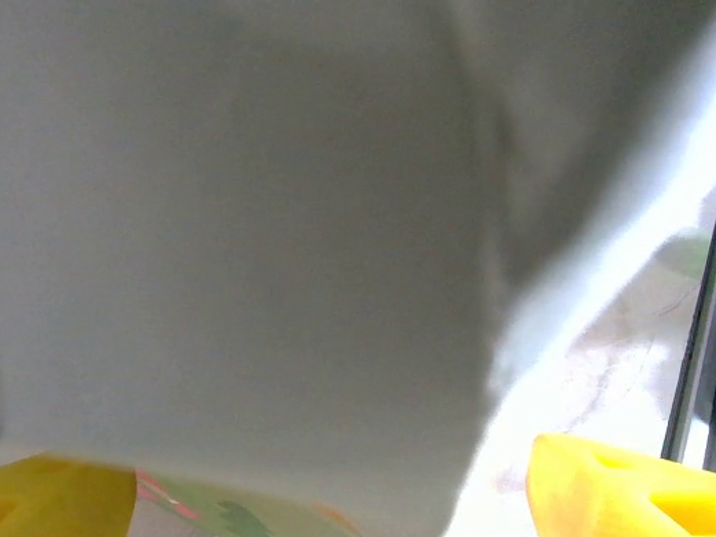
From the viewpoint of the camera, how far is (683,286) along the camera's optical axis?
12.86 inches

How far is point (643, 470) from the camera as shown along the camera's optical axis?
0.257ft

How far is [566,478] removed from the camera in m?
0.082

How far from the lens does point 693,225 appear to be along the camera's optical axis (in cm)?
35.3

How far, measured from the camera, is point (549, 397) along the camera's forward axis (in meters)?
0.285

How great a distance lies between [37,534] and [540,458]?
0.075m

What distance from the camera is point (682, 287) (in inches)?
12.83

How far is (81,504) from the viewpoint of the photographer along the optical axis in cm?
7.4

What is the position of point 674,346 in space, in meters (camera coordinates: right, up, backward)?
(0.172, -0.043, -0.304)

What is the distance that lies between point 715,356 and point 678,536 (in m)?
0.288

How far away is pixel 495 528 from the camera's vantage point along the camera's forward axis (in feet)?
0.815

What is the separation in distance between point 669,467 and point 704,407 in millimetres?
250

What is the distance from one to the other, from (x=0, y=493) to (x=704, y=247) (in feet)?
1.250

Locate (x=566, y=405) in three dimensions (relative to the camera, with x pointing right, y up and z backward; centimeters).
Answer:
(10.6, -7.0, -28.2)

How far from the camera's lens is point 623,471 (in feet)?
0.256

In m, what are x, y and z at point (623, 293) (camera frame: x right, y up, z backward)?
(0.154, -0.014, -0.322)
